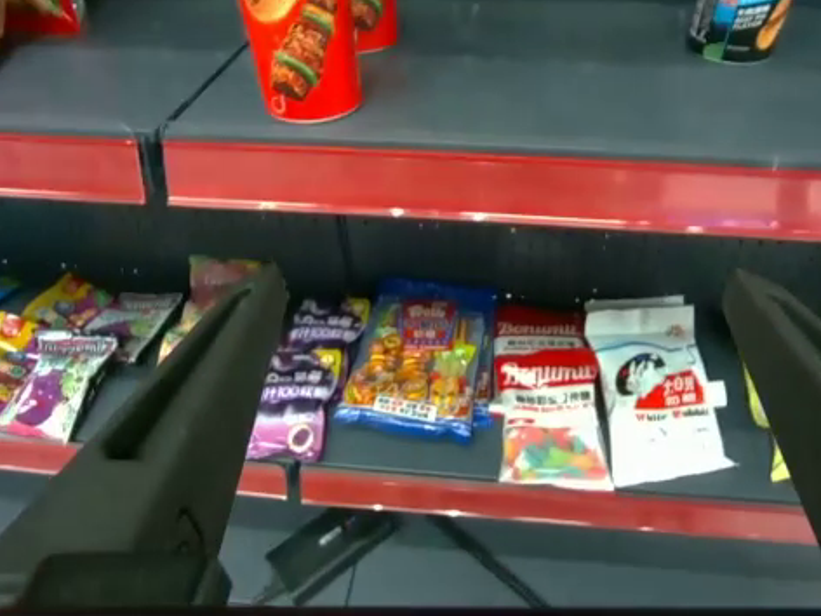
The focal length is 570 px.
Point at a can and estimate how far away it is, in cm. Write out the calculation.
Location: (298, 21)
Endpoints: (253, 58), (355, 47)
Apparent size = sqrt((355 - 253)^2 + (58 - 47)^2) = 103 px
True size: about 6.2 cm
Depth = focal length * true size / apparent size = 570 * 6.2 / 103 = 34.3 cm
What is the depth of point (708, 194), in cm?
33.5
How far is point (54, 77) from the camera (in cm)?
42.4
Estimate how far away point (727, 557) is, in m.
0.952
